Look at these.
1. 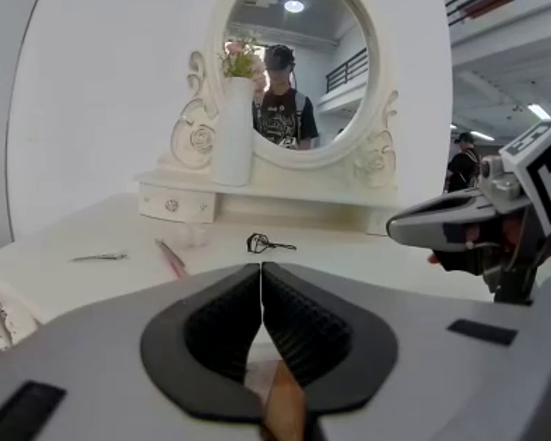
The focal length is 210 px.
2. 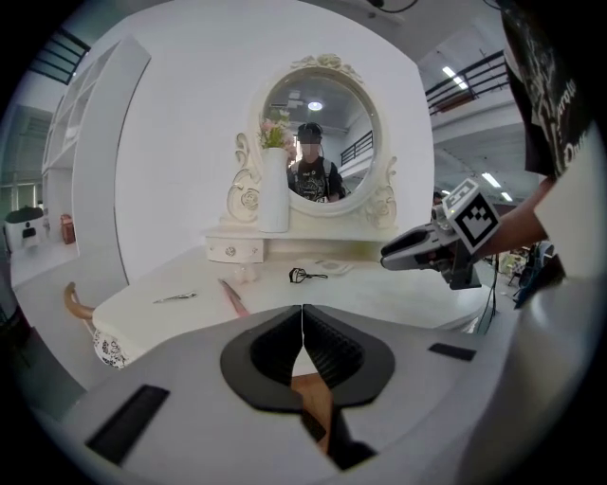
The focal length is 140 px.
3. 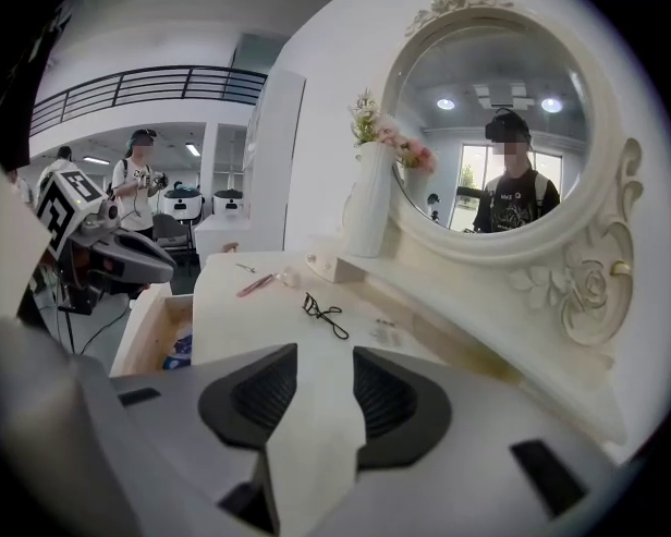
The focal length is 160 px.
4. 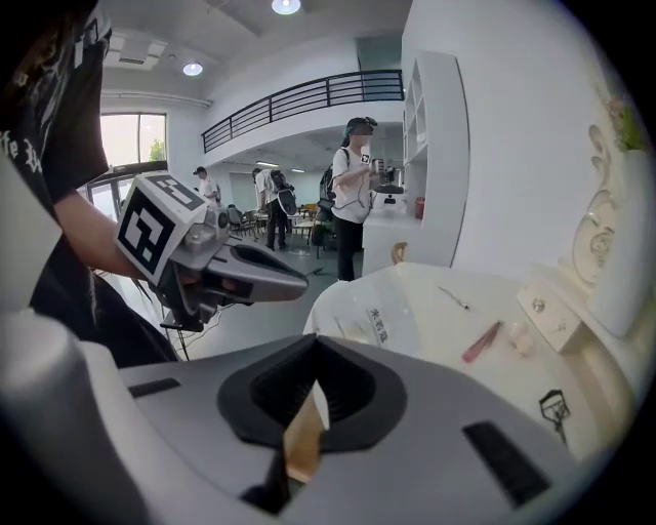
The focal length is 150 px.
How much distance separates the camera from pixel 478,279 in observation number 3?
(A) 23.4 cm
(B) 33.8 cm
A
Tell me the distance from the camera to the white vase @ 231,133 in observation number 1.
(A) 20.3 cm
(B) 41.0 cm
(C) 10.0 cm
B
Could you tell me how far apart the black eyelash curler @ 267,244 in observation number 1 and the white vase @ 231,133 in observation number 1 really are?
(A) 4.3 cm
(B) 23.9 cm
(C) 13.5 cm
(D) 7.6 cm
B
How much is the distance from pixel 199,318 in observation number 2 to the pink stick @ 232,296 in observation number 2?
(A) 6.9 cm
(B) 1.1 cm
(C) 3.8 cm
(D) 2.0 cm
A
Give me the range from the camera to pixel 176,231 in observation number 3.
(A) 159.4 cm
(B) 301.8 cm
A
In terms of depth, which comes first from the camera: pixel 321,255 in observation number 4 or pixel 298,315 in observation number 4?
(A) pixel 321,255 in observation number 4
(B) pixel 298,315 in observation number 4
B
